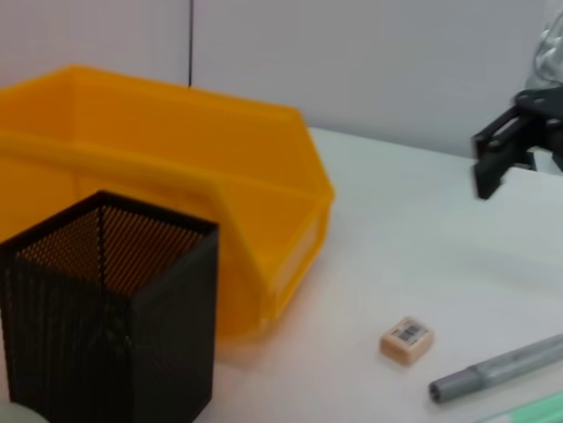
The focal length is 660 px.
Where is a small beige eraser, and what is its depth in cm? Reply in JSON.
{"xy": [409, 338], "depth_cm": 42.0}
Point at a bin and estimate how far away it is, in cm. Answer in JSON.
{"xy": [228, 161], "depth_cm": 49.3}
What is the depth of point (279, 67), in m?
0.798
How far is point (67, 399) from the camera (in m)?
0.299
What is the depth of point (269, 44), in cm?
79.0
